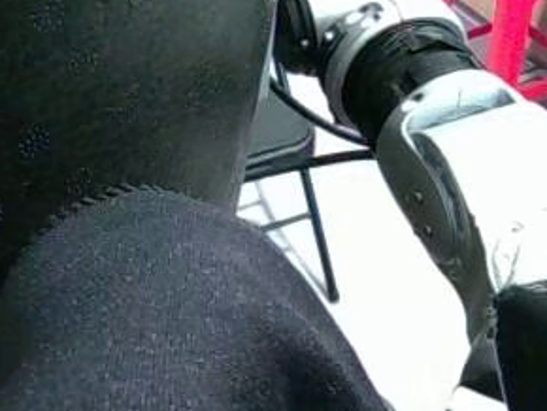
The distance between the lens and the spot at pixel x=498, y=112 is 27.2 cm.
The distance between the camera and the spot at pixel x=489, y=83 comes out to 28.6 cm.
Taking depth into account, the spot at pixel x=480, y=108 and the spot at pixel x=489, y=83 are 1.4 cm apart.
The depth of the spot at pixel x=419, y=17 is 31.7 cm.
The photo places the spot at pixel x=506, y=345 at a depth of 9.4 cm.
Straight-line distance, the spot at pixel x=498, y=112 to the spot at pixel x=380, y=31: 7.0 cm.
